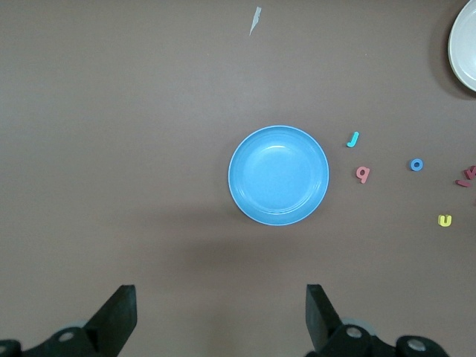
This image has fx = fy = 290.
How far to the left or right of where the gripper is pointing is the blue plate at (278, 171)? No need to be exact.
Best guess: 9 centimeters right.

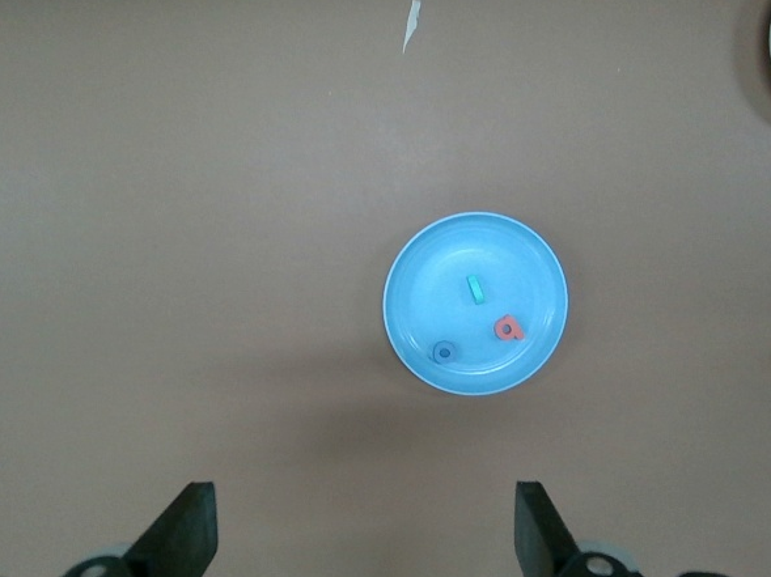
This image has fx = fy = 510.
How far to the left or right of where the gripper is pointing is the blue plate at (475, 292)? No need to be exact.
Best guess: 9 centimeters right.

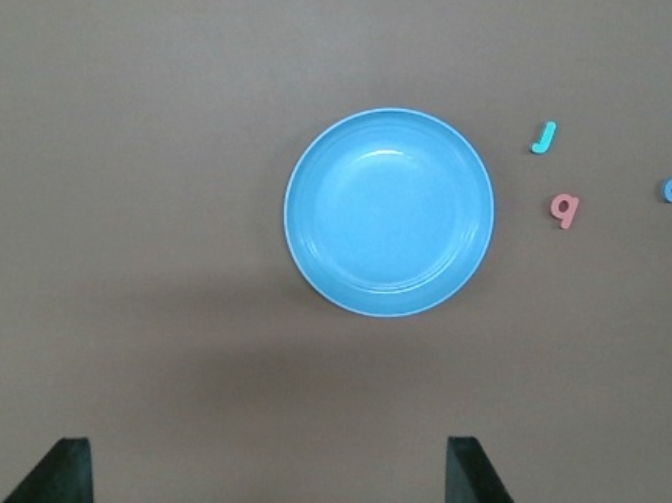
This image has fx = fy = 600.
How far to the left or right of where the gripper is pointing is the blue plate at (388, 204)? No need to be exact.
Best guess: 9 centimeters right.

